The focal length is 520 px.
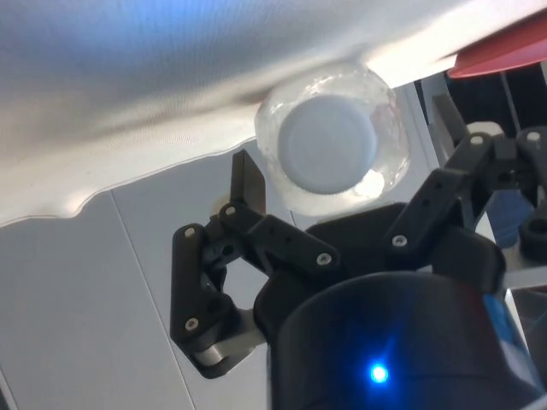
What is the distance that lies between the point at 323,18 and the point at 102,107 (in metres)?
0.064

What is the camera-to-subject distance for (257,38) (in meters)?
0.124

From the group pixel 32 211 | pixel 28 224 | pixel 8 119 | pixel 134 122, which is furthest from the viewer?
pixel 28 224

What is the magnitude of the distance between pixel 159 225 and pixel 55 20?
112.1 cm

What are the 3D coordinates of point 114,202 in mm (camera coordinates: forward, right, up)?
(1150, -353, 26)

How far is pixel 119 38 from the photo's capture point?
3.56 inches

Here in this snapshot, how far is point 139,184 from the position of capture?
1155 millimetres

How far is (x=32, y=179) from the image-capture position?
26.9cm

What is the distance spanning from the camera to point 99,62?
10.1 centimetres

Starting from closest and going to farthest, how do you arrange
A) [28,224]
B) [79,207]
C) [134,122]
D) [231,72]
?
[231,72] < [134,122] < [79,207] < [28,224]

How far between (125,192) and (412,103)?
684 mm

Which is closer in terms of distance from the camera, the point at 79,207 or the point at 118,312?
the point at 79,207

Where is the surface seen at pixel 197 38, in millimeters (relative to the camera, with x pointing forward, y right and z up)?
(107, -16, 36)

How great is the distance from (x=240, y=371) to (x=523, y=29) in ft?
3.462

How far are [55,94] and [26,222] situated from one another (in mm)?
1121

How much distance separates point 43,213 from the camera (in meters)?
0.591

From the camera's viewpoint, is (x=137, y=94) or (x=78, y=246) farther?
(x=78, y=246)

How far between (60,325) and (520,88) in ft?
6.221

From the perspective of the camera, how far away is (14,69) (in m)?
0.089

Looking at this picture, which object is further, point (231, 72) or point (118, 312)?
point (118, 312)

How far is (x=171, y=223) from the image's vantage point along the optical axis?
46.20 inches

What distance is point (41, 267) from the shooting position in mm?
1132

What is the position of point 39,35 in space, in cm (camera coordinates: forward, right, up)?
(7.7, -3.5, 2.6)
